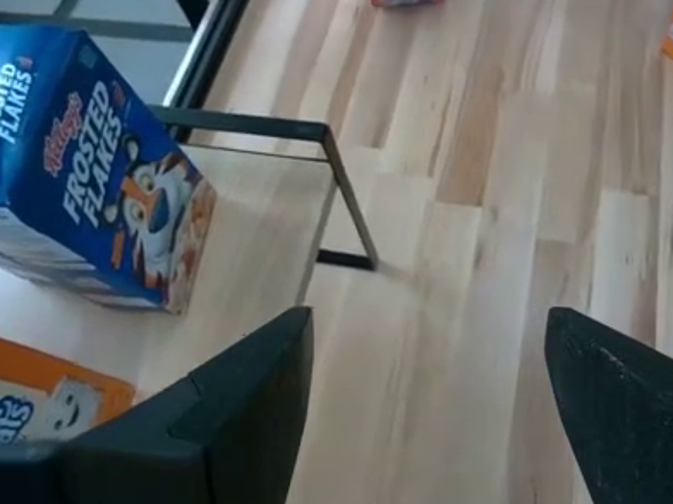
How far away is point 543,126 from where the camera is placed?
1.483 feet

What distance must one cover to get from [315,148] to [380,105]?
20.9cm

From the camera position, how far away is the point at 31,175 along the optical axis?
190 mm

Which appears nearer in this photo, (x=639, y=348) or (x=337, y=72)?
(x=639, y=348)

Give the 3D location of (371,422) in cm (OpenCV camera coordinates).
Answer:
(2.5, 11.8, 38.9)

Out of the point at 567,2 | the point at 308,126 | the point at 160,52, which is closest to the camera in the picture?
the point at 308,126

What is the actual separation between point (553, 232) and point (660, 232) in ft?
0.254

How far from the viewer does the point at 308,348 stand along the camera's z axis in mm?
98

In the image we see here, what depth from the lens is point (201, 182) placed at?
0.964 ft

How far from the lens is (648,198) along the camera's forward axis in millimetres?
407

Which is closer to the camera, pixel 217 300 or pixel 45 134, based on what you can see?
pixel 45 134

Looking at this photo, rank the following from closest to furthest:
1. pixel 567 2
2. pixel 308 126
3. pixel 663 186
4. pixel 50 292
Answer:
pixel 308 126, pixel 50 292, pixel 663 186, pixel 567 2

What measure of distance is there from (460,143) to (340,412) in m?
0.239

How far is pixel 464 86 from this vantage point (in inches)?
19.10

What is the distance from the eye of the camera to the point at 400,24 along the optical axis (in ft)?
1.745

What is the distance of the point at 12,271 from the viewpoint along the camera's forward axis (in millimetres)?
293

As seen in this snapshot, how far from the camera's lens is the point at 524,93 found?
469 mm

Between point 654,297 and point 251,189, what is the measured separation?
0.946 ft

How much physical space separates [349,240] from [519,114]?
18.3 cm

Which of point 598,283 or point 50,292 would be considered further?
point 598,283

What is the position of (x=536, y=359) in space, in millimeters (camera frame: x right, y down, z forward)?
(140, 75, 380)

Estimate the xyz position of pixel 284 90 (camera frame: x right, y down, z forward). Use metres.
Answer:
(-0.048, -0.154, 0.529)

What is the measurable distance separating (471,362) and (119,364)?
9.00 inches
